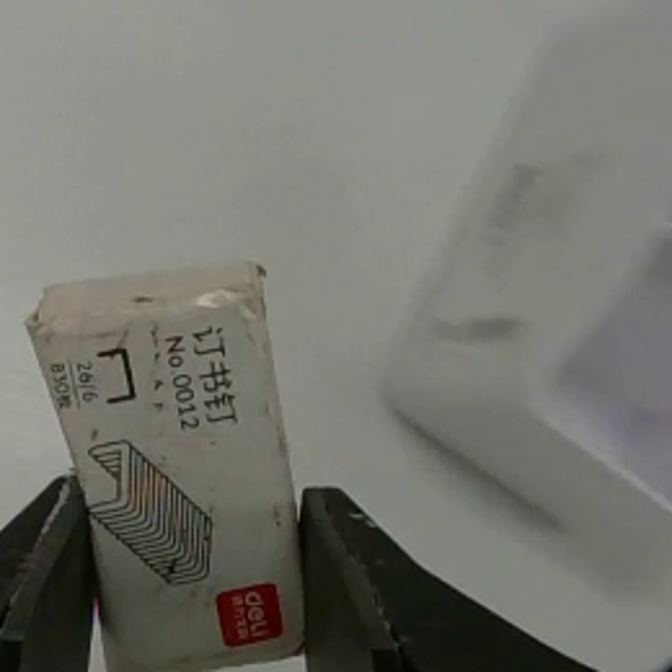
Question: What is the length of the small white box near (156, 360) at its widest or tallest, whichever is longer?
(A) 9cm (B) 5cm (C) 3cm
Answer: B

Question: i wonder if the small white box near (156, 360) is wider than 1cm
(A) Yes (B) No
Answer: A

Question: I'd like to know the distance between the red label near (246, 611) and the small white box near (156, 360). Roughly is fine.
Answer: 4cm

